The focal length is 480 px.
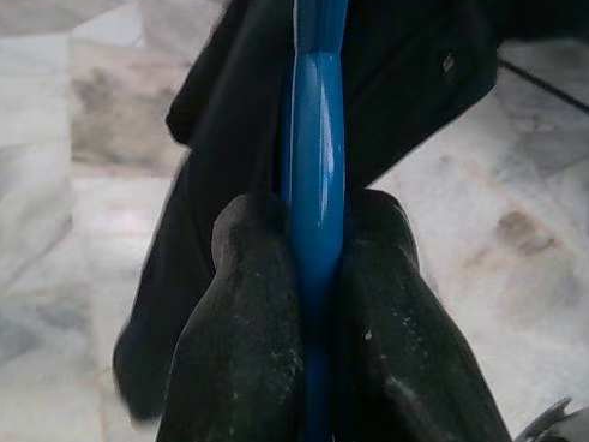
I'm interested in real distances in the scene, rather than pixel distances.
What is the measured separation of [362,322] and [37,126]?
40.06 inches

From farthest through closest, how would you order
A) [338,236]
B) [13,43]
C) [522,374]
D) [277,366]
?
[13,43] → [522,374] → [338,236] → [277,366]

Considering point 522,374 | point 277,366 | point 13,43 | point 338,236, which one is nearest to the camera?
point 277,366

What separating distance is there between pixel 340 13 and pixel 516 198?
1.006m

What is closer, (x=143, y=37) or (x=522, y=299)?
(x=522, y=299)

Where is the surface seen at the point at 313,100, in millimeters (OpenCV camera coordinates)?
(3, -21, 82)

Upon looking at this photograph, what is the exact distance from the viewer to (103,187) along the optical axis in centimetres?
87.8

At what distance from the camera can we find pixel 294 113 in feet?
0.275

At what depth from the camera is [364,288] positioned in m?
0.068

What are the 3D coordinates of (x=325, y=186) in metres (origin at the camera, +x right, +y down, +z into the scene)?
(0.005, -0.006, 0.079)

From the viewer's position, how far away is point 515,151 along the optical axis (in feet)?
3.411

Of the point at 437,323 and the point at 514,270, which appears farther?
the point at 514,270

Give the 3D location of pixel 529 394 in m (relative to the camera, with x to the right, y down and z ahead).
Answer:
(0.385, 0.284, 0.815)

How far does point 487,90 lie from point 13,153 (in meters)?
0.954

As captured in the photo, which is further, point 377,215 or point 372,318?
point 377,215

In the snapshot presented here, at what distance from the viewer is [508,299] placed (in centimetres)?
88.6

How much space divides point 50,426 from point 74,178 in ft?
1.404

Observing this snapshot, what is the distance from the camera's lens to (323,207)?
7.9cm

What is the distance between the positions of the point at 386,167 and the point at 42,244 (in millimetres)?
820

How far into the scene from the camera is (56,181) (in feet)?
2.859

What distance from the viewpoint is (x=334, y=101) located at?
0.083 meters

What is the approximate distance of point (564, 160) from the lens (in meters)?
1.046

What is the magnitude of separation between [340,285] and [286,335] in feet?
0.055
